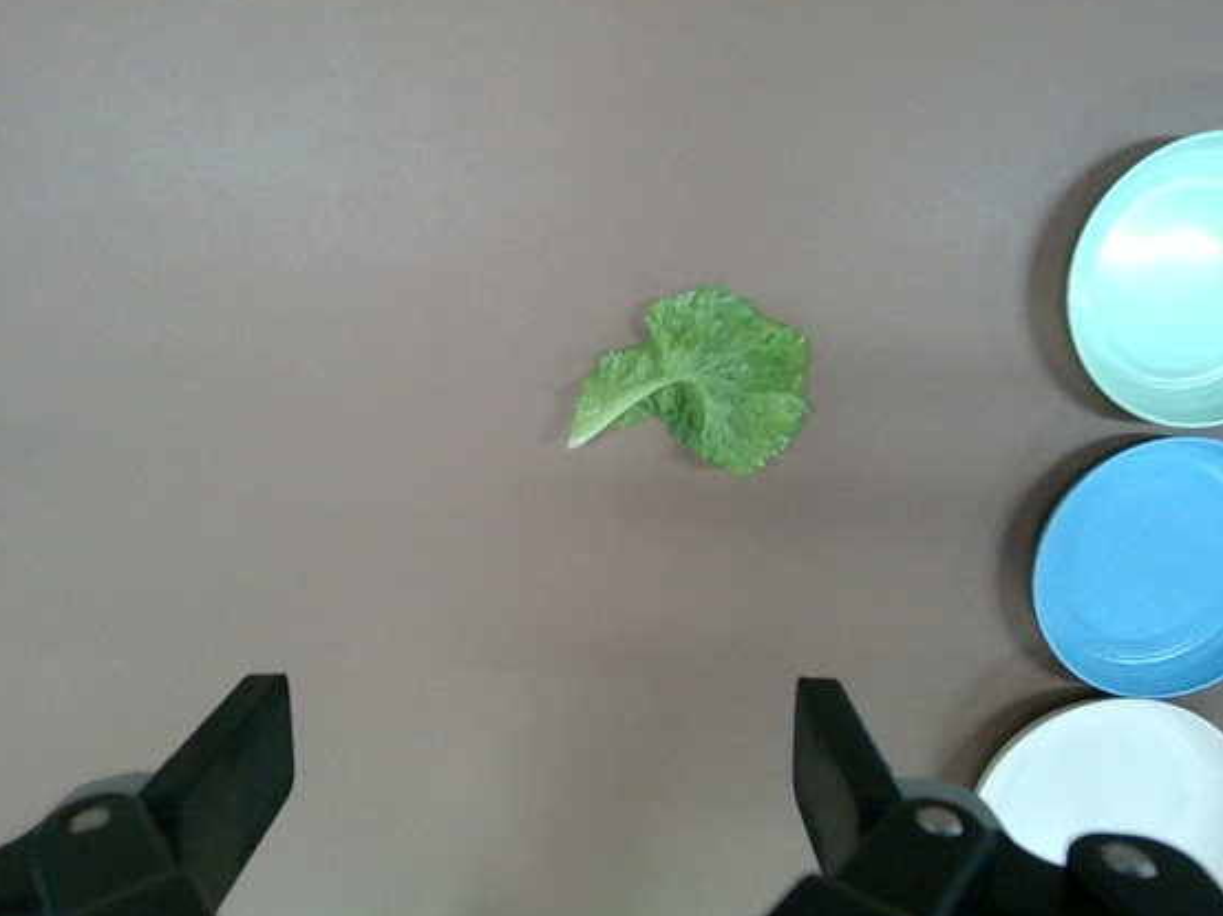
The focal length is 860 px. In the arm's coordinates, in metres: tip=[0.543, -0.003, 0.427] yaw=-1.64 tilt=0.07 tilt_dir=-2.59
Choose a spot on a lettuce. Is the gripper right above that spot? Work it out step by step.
Lettuce: at (718, 371)
Where the gripper would land: (557, 405)
Error right in the picture ≈ 0.110 m
Error up in the picture ≈ 0.023 m
Picture right, in the arm's axes = (cos(yaw), sin(yaw)) = (cos(-1.64), sin(-1.64)) = (-0.069, -0.998)
Picture up, in the arm's axes = (-sin(yaw), cos(yaw)) = (0.998, -0.069)
Move = error right * picture right + error up * picture up = 0.110 * (-0.069, -0.998) + 0.023 * (0.998, -0.069) = (0.015, -0.111) m
Goal = tip + move = (0.543, -0.003) + (0.015, -0.111) = (0.558, -0.114) m
Length of the move = sqrt(0.015^2 + (-0.111)^2) = 0.112 m
Lined up (within 0.02 m)? 0.112 >= 0.02, so no
